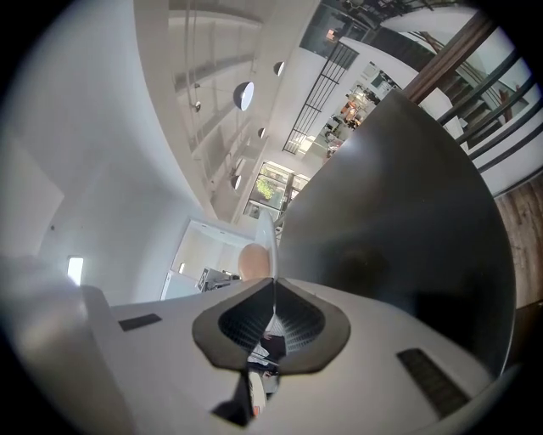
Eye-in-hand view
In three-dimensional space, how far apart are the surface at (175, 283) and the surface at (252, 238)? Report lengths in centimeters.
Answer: 145
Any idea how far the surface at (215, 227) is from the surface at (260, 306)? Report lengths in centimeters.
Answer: 209
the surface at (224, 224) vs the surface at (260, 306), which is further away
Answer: surface at (224, 224)
